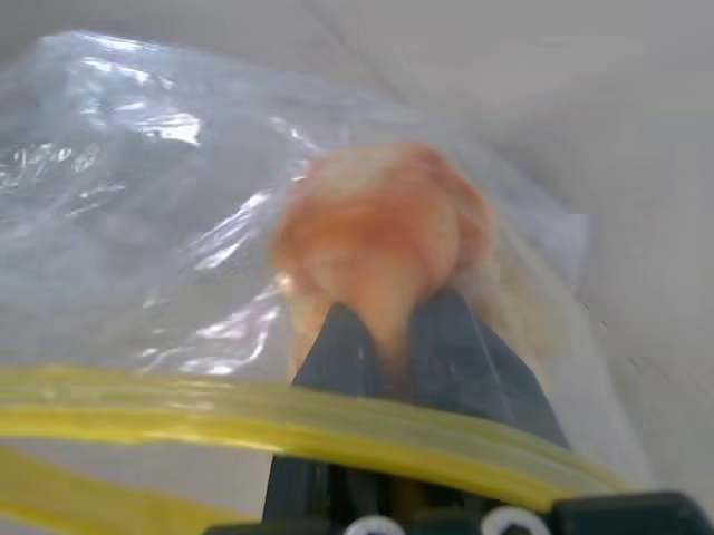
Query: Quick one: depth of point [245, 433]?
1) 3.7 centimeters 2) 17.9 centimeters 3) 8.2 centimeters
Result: 3
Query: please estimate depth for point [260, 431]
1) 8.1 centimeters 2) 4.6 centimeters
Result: 1
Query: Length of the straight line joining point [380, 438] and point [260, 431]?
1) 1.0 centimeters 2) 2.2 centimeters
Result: 2
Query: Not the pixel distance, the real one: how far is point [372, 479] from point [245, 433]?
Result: 2.5 centimeters
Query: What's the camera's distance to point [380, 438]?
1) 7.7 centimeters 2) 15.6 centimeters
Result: 1
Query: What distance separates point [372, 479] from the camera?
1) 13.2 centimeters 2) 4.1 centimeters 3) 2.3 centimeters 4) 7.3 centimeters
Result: 4
